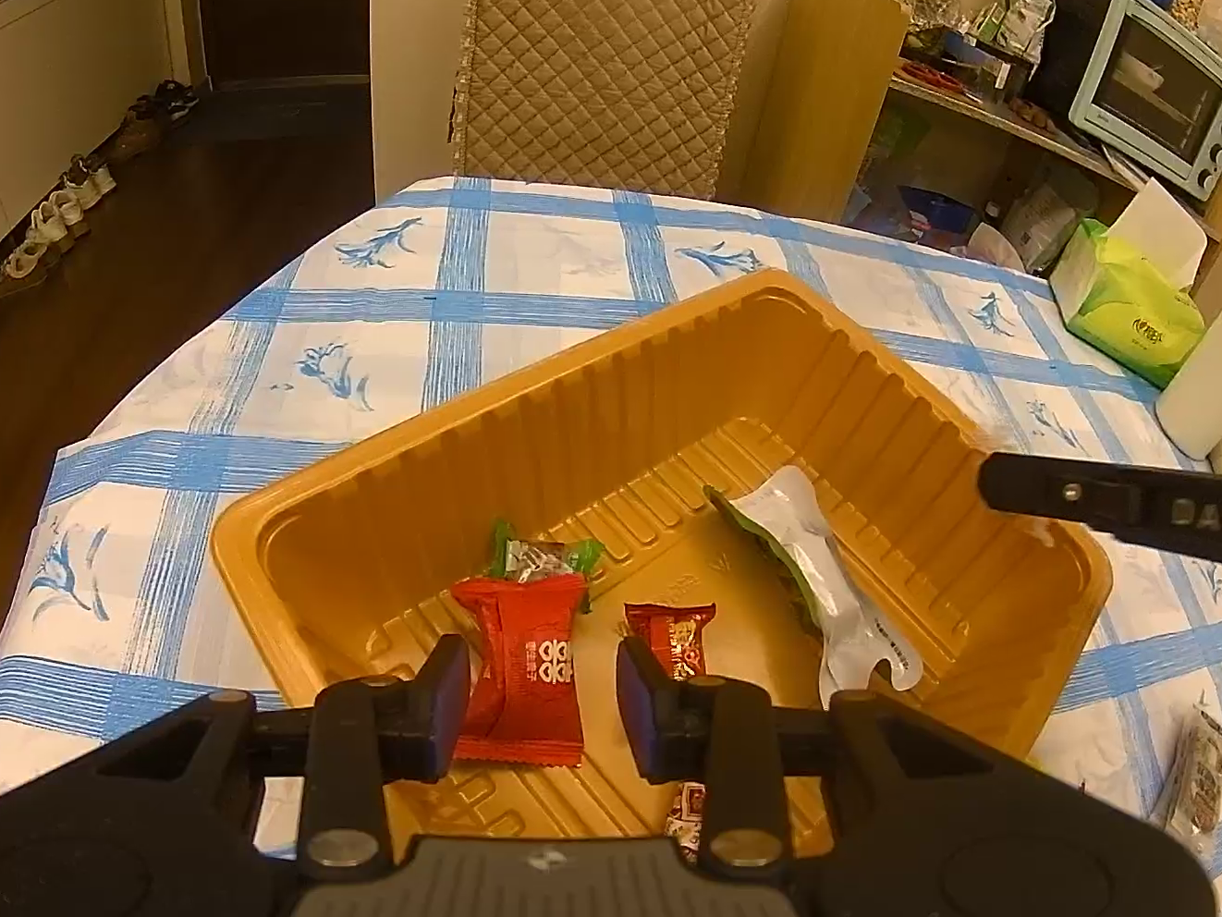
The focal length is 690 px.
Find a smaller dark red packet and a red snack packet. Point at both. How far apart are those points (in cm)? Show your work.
Smaller dark red packet: pixel (678, 637), depth ≈ 23.1 cm
Red snack packet: pixel (530, 674), depth ≈ 21.2 cm
Gap across the image ≈ 5.1 cm
Depth gap = 23.1 − 21.2 = 1.9 cm
Straight-line distance = √(gap across the image² + depth gap²) = √(5.1² + 1.9²) = 5.4 cm
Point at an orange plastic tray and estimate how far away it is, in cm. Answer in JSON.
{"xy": [525, 397], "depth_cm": 23.7}
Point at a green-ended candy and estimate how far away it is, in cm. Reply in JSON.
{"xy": [540, 556], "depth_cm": 25.2}
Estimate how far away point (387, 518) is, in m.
0.225
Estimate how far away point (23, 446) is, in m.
1.167
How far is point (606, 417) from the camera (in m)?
0.269
